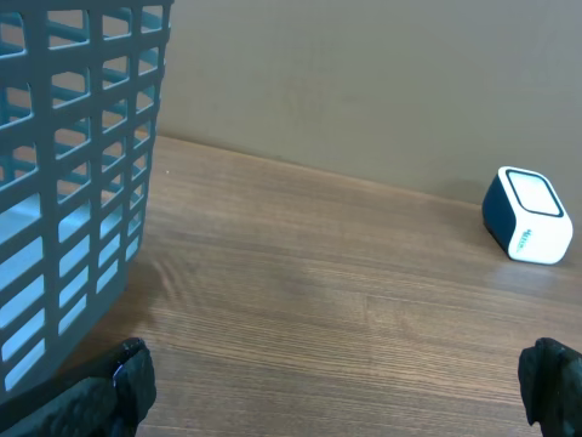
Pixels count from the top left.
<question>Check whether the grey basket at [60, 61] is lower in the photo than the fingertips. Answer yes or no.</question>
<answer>No.</answer>
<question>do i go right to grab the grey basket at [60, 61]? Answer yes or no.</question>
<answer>No.</answer>
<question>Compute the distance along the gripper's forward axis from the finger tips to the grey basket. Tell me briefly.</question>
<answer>Looks like 3.4 inches.</answer>
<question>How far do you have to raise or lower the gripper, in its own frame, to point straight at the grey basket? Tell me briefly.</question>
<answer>It's 2.4 inches up.</answer>
